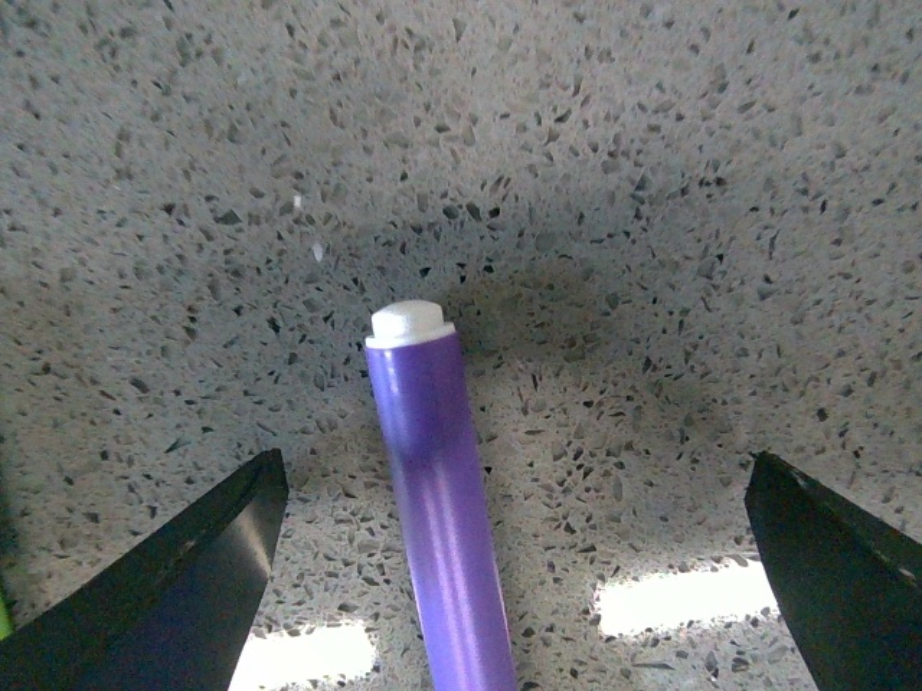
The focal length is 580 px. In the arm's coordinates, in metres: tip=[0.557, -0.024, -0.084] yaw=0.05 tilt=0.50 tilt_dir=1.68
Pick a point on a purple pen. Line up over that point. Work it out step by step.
Purple pen: pixel (414, 349)
Where the gripper would land: (509, 470)
Error right in the picture ≈ -0.016 m
Error up in the picture ≈ 0.022 m
Picture right, in the arm's axes = (cos(yaw), sin(yaw)) = (cos(0.05), sin(0.05)) = (0.999, 0.050)
Picture up, in the arm's axes = (-sin(yaw), cos(yaw)) = (-0.050, 0.999)
Move = error right · picture right + error up · picture up = -0.016 · (0.999, 0.050) + 0.022 · (-0.050, 0.999) = (-0.017, 0.021) m
New position = tip + move = (0.557, -0.024) + (-0.017, 0.021) = (0.540, -0.003) m
Distance to move = √((-0.017)² + 0.021²) = 0.027 m
Already lined up (within 0.02 m)? 0.027 ≥ 0.02, so no
